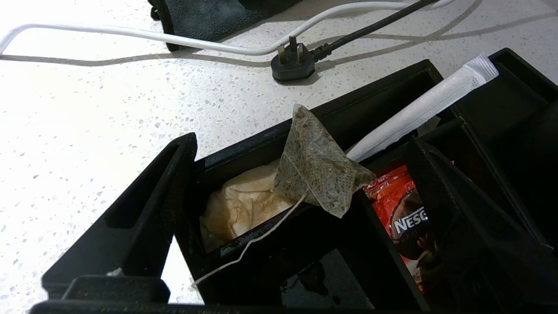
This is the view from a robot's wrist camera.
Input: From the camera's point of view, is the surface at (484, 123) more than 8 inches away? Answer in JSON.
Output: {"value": true}
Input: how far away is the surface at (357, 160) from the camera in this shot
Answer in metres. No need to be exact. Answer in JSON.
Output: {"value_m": 0.17}
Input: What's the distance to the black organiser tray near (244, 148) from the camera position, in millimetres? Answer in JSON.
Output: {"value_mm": 128}
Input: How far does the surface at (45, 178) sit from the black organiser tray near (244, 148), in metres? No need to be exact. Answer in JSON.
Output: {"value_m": 0.18}
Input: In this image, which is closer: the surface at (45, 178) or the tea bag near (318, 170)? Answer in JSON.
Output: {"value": "tea bag near (318, 170)"}
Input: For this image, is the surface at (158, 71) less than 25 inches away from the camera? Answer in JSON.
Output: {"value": true}
